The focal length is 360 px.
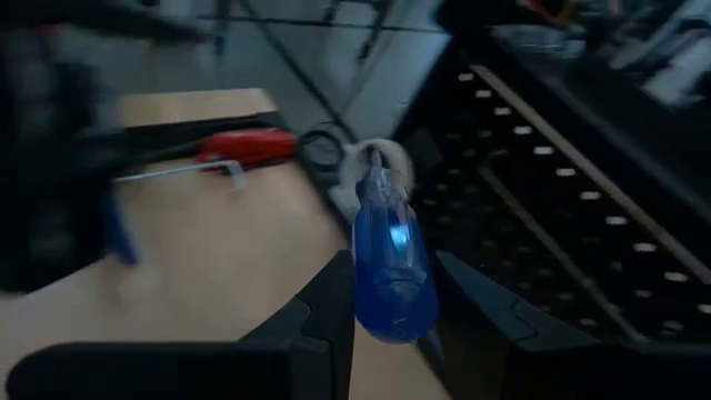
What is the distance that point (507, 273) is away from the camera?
0.441m

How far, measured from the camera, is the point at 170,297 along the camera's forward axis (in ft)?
1.597

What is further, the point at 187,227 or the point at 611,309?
the point at 187,227

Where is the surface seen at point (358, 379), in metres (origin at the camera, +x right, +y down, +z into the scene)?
(0.000, 0.249, 0.503)

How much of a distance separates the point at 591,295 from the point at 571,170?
0.131m

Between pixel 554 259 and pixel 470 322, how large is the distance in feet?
1.226

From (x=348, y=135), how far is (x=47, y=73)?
200.8cm

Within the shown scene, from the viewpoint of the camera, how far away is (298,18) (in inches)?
115.27

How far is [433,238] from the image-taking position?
20.60 inches

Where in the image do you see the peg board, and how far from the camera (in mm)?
(578, 190), 361 mm

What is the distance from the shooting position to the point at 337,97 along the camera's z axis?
7.796 feet

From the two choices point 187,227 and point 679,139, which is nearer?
point 679,139

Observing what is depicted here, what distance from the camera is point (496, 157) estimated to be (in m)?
0.423

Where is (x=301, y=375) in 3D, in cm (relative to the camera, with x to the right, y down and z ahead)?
(-0.7, 2.2, 4.6)

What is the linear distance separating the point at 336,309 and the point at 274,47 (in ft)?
8.995

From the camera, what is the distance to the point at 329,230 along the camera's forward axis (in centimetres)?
65.3

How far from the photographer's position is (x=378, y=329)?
91 mm

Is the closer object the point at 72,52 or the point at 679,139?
the point at 72,52

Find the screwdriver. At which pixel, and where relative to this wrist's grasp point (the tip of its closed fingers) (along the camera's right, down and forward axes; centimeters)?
(388, 261), offset (-0.3, -0.3, -1.6)
